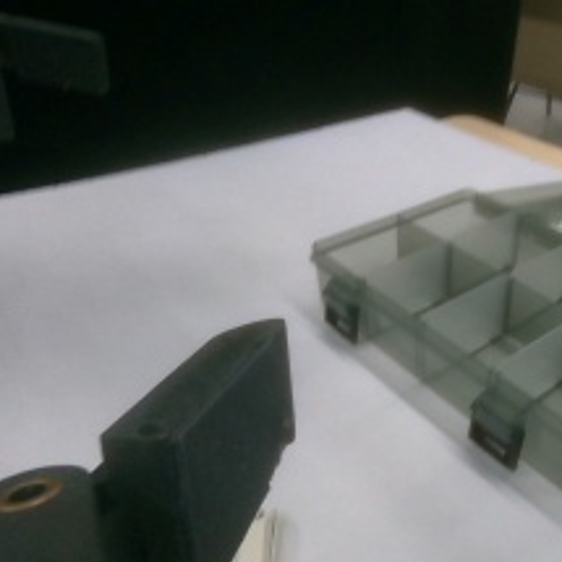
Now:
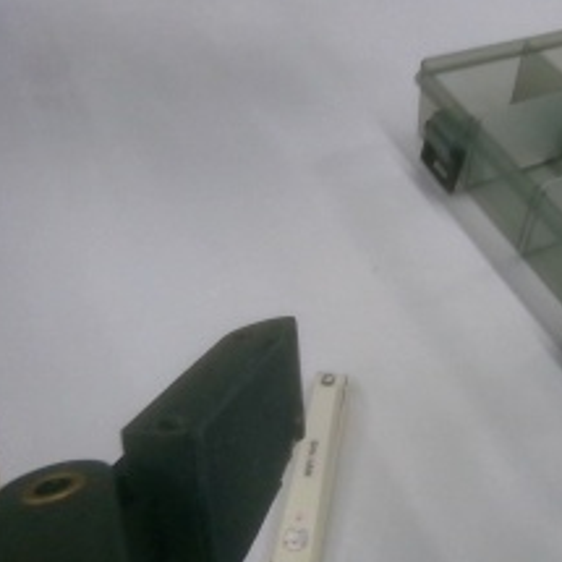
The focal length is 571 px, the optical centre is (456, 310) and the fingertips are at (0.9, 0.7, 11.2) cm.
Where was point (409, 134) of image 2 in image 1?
[313, 304]
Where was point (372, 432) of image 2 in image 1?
[304, 556]
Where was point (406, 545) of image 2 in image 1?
out of view
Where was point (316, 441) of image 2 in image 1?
out of view
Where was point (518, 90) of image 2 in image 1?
[400, 253]
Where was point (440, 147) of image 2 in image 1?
[338, 308]
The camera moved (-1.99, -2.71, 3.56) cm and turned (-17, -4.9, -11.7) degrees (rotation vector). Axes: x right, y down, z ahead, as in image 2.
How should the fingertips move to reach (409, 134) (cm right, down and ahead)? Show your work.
Match in image 1: (313, 304)
Lens distortion: small
With the camera's turn undone = (313, 304) rotated by (17, 4.9, 11.7) degrees = (380, 106)
Parallax in x = 380 - 409 = -29 px
Pixels from centre = 380 - 456 = -76 px
Depth = (focal length * move right - pixels from centre * move ahead) / parallax = (571 * (-1.99) - (-76) * 3.56) / (-29) = (-1136.29 - (-270.56)) / (-29) = -865.73 / (-29) = 29.9 cm
Right of the camera = (x - centre x) * depth / focal length = (409 - 456) * 29.9 / 571 = -2.5 cm
Down from the camera = (y - centre y) * depth / focal length = (134 - 310) * 29.9 / 571 = -9.2 cm
From the fingertips = (right, down, depth) - fingertips = (-2.5, -9.2, 29.9) - (0.9, 0.7, 11.2) = (-3.4, -9.9, 18.7) cm
If I closed now, would that point be between the fingertips? no
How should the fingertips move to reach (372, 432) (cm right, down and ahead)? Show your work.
Match in image 1: (304, 556)
Lens distortion: small
With the camera's turn undone = (304, 556) rotated by (17, 4.9, 11.7) degrees = (338, 344)
Parallax in y = 344 - 432 = -88 px
Pixels from centre = 344 - 310 = 34 px
Depth = (focal length * move down - pixels from centre * move ahead) / parallax = (571 * (-2.71) - 34 * 3.56) / (-88) = (-1547.41 - 121.04) / (-88) = -1668.45 / (-88) = 19.0 cm
Right of the camera = (x - centre x) * depth / focal length = (372 - 456) * 19.0 / 571 = -2.8 cm
Down from the camera = (y - centre y) * depth / focal length = (432 - 310) * 19.0 / 571 = 4.1 cm
From the fingertips = (right, down, depth) - fingertips = (-2.8, 4.1, 19.0) - (0.9, 0.7, 11.2) = (-3.7, 3.4, 7.8) cm
If I closed now, would that point be between the fingertips? no
